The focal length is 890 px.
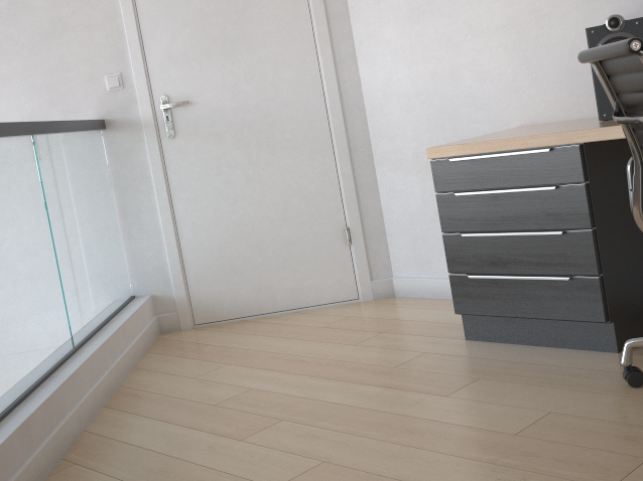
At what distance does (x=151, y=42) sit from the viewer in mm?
4269

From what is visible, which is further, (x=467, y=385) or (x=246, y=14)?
(x=246, y=14)

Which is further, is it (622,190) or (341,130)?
(341,130)

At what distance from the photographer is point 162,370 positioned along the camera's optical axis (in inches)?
148

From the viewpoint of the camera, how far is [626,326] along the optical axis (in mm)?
3039

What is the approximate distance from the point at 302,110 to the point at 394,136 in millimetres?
467

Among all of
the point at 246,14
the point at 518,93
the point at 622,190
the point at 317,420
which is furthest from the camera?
the point at 246,14

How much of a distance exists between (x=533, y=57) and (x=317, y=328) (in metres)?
1.49

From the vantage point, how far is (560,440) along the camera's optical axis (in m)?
2.38

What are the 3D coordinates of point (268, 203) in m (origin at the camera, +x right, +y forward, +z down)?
(-0.26, 4.37, -0.18)

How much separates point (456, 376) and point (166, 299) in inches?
73.9

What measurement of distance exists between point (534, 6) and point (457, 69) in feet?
1.52

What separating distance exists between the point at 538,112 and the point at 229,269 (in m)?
1.69

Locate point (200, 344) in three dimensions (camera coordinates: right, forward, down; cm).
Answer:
(-56, 410, 47)

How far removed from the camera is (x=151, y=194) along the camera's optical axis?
4.38 meters

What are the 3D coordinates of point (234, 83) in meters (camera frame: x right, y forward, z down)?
(-0.42, 4.29, -0.77)

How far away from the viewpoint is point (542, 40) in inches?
140

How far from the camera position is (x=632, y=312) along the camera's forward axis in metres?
3.07

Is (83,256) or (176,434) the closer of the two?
(176,434)

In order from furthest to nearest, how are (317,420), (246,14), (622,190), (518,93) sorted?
(246,14)
(518,93)
(622,190)
(317,420)

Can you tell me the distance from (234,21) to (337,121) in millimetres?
692

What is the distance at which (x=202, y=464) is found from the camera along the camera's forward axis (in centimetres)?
262

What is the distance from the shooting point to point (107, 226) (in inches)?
164
